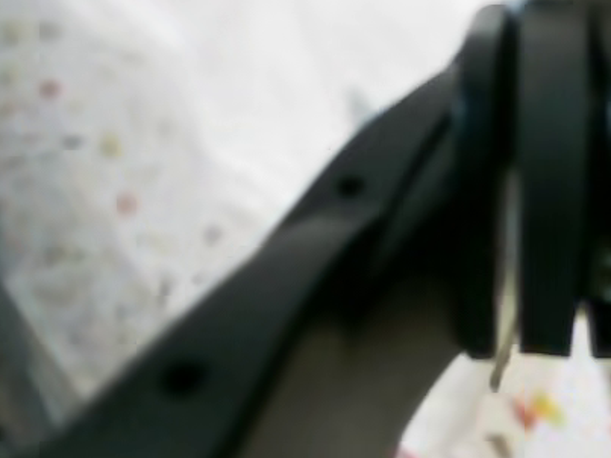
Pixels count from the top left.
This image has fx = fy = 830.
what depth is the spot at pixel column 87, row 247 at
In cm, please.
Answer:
41.3 centimeters.
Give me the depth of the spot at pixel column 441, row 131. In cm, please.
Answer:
About 9.7 centimeters from the camera.
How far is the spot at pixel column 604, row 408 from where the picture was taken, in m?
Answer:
It's about 0.150 meters away.
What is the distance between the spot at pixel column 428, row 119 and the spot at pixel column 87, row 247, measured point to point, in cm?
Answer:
My estimate is 33.3 centimeters.
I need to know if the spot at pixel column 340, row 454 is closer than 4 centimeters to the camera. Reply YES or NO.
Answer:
NO
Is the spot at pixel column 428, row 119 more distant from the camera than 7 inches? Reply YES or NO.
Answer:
NO
